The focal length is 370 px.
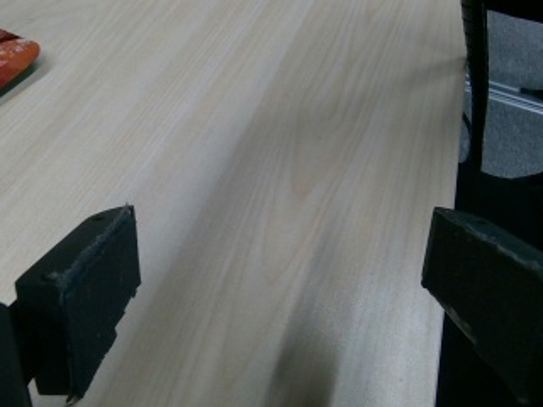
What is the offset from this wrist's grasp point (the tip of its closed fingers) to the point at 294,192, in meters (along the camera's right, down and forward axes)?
(0.007, -0.013, 0.055)

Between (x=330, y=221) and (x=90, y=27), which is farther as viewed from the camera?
(x=90, y=27)

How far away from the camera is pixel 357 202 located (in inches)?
6.69

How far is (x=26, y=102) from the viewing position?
0.587 feet

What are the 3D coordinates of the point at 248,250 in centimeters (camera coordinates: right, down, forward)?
(-1.0, 1.9, 15.1)

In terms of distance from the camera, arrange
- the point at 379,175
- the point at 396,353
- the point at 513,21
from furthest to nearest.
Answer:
the point at 513,21, the point at 379,175, the point at 396,353

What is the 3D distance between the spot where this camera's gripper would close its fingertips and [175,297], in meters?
0.05

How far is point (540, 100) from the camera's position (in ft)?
4.07

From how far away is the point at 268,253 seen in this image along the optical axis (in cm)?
15.2

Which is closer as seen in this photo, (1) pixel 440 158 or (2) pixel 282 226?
(2) pixel 282 226

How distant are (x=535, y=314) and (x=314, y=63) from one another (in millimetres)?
184

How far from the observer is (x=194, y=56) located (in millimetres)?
211

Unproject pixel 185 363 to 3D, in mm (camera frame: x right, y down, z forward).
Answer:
(-30, 56, 126)

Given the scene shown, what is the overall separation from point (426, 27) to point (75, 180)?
237 millimetres

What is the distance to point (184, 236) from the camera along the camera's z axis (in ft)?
0.49

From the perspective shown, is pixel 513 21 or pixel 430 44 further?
pixel 513 21

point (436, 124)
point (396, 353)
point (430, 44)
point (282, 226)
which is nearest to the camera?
point (396, 353)

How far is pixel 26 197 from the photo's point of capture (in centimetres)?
15.1

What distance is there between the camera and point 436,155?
0.626ft

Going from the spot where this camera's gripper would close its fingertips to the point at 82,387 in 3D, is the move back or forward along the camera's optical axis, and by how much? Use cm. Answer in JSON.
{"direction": "back", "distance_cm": 4.8}

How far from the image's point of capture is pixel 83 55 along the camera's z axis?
20.1 cm

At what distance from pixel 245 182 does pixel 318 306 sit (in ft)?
0.21

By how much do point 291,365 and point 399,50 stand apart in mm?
199

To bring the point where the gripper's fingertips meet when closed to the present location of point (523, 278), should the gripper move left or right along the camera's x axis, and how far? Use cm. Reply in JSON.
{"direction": "right", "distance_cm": 4.3}

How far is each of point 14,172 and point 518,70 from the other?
1.57 meters

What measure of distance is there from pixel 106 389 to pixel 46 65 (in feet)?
0.56

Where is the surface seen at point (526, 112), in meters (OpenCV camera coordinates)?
(0.802, -0.286, 1.203)
